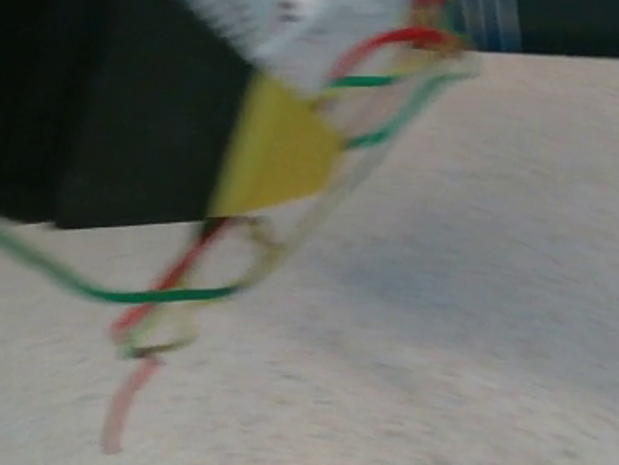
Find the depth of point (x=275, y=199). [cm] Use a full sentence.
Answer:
The range from the camera to point (x=275, y=199) is 15.8 cm.
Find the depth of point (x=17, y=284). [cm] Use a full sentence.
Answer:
The range from the camera to point (x=17, y=284) is 55.8 cm.
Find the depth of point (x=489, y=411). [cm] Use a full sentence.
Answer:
The range from the camera to point (x=489, y=411) is 31.4 cm.
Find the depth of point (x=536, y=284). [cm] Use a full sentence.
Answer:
The range from the camera to point (x=536, y=284) is 37.0 cm.
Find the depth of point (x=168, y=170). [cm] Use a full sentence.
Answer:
The range from the camera to point (x=168, y=170) is 14.5 cm.
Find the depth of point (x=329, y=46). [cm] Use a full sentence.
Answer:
The range from the camera to point (x=329, y=46) is 56.4 cm.
